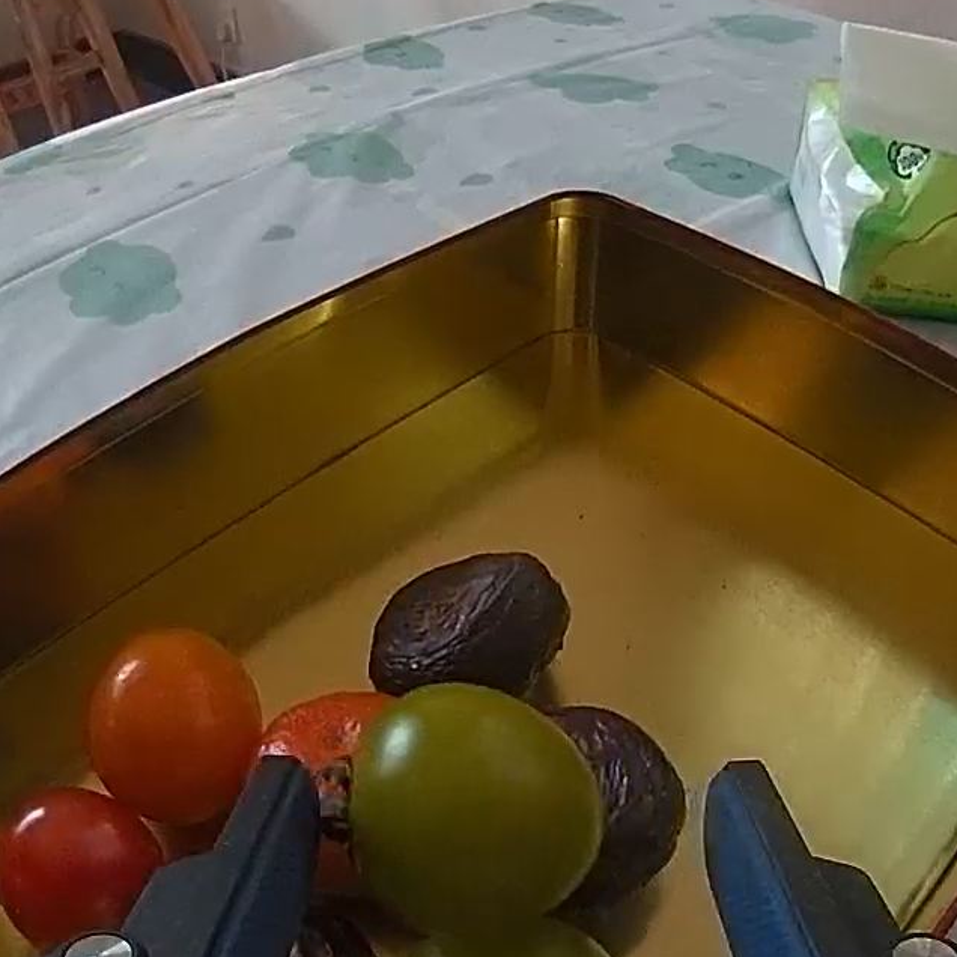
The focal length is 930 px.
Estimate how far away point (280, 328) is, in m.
0.201
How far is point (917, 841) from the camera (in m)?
0.165
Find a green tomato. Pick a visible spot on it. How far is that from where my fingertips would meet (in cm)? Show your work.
Where the fingertips would meet: at (515, 794), depth ≈ 12.9 cm
Green tomato: at (473, 798), depth ≈ 11.0 cm
Forward = object depth - fingertip depth = 11.0 - 12.9 = -1.9 cm
Right of the fingertips ≈ -0.5 cm
Down from the fingertips ≈ -0.5 cm
Distance = √(forward² + right² + down²) = √((-1.9)² + (-0.5)² + (-0.5)²) = 2.0 cm
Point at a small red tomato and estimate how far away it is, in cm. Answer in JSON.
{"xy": [71, 859], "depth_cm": 13.6}
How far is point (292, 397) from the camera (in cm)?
21.6
